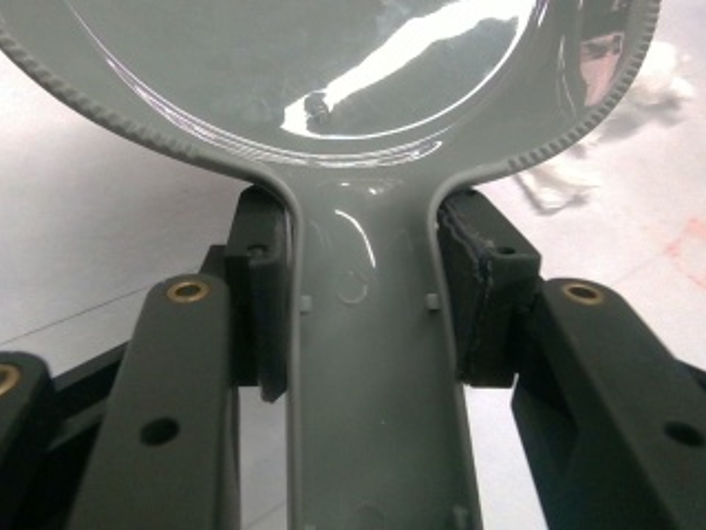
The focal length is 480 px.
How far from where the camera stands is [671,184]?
29.0 centimetres

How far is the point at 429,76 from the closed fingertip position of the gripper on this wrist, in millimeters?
61

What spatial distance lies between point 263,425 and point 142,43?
0.125 metres

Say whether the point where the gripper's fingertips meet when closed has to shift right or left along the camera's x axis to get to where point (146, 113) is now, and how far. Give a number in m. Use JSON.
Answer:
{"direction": "left", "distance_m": 0.045}

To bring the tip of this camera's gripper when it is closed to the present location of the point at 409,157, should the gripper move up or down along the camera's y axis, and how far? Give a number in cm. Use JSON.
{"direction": "up", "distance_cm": 2.3}

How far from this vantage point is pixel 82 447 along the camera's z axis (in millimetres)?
64

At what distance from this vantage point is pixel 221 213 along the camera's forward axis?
0.672 feet

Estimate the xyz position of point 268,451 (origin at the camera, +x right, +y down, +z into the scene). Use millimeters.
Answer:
(-29, 64, 164)

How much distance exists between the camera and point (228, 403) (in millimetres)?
59

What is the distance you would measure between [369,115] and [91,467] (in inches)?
4.20

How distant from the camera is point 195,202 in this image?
8.02 inches

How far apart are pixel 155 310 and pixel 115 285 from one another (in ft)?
0.393

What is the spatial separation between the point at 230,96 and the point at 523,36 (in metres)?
0.090

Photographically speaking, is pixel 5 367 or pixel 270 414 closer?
pixel 5 367

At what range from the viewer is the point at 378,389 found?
0.298ft

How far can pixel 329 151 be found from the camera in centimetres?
12.4

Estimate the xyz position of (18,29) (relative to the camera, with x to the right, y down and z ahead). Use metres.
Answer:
(-0.068, -0.048, 0.093)

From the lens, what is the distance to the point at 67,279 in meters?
0.173

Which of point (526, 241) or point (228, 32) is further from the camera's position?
point (228, 32)

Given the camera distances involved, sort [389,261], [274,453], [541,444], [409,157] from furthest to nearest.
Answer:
[274,453]
[409,157]
[389,261]
[541,444]

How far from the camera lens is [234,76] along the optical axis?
0.125 metres

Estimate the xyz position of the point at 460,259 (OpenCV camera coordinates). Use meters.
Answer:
(0.020, -0.001, 0.093)

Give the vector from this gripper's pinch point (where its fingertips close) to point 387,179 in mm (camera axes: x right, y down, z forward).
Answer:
(9, -15, 5)

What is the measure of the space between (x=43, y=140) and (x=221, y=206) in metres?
0.082

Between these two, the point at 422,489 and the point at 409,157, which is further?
the point at 409,157

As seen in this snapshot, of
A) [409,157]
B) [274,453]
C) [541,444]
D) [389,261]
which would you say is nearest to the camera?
[541,444]

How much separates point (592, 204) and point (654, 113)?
0.112 metres
